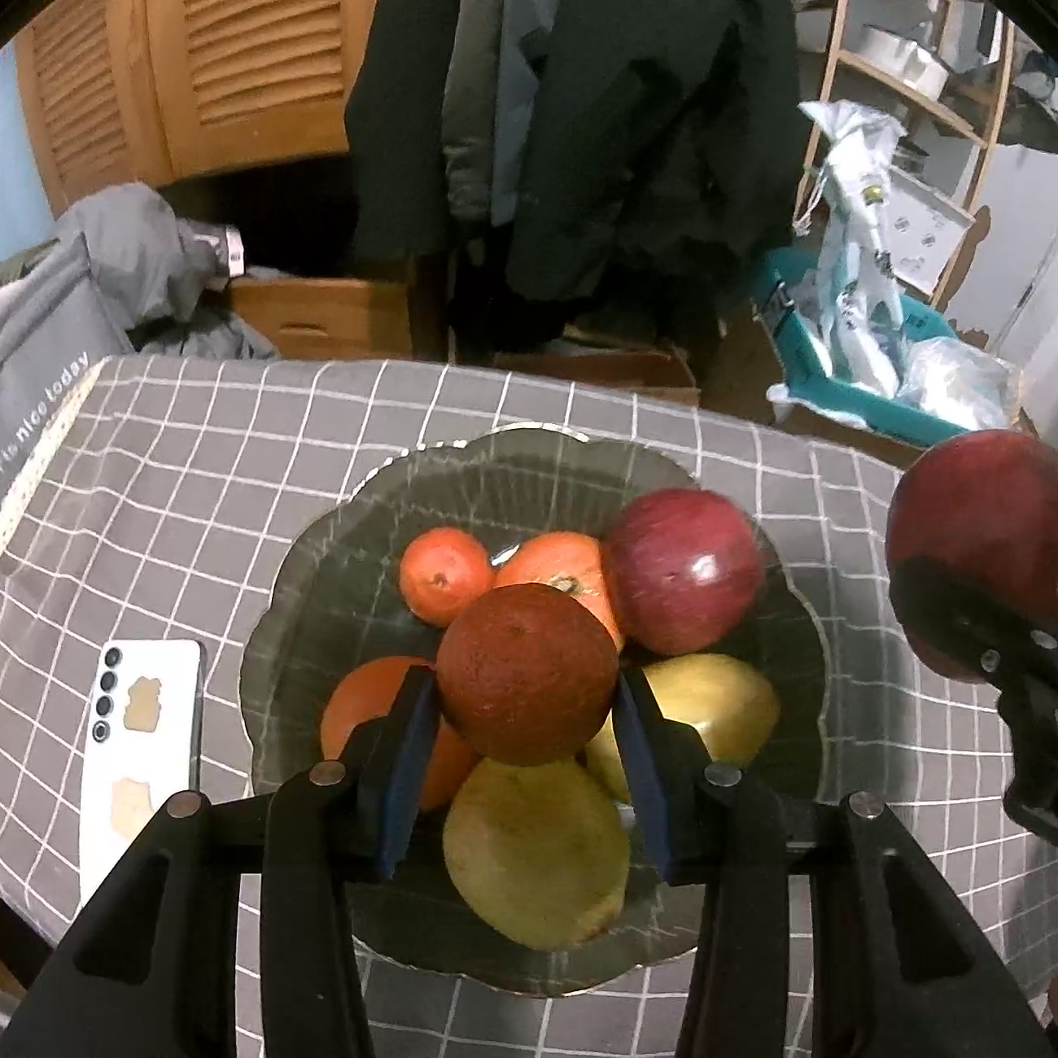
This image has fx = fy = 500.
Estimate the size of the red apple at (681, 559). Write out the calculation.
Actual size ≈ 6.4 cm
Endpoints: (659, 489), (709, 647)
Size in the image = √((709 - 659)² + (647 - 489)²) = 166 px
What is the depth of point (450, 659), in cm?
10.7
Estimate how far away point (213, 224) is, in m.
0.581
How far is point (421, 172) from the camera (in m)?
0.387
